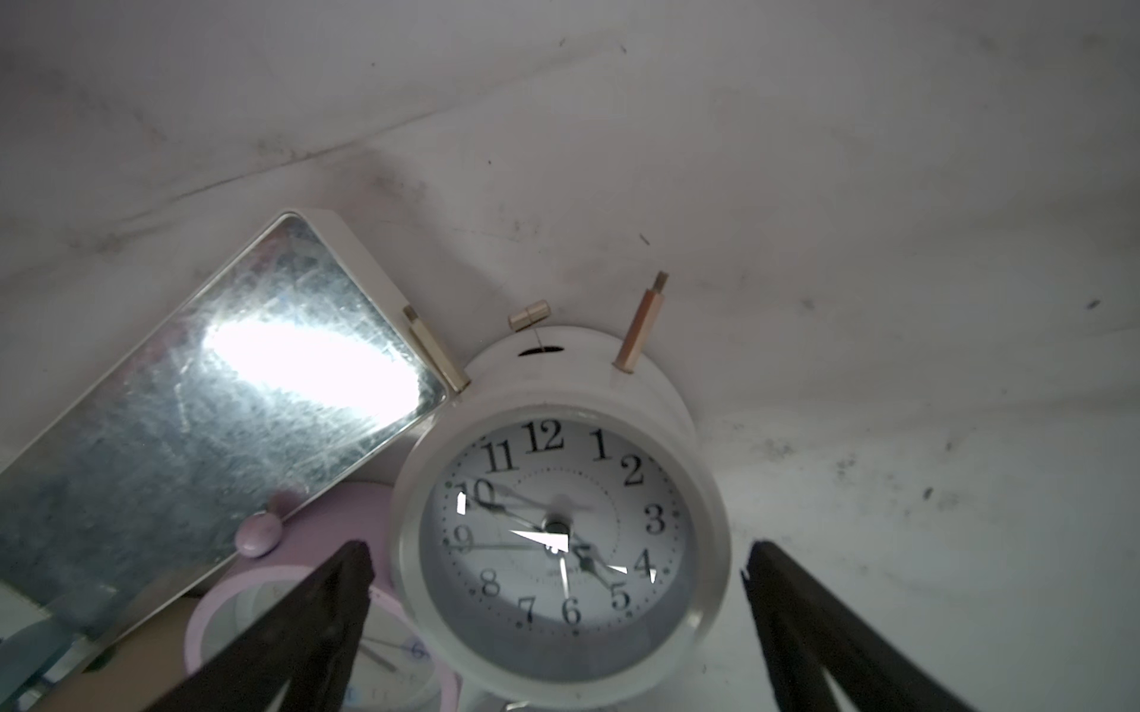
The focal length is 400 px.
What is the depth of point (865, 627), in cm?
6.9
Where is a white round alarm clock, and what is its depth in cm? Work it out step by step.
Position in the image: (560, 525)
Edges: (394, 582), (703, 466)
Size in the image = √((703 - 394)² + (582 - 466)²) = 330 px
Actual size ≈ 7.7 cm
Depth = focal length × actual size / size in the image = 400 × 7.7 / 330 = 9.3 cm
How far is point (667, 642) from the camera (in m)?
0.10
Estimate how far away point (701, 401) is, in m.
0.13
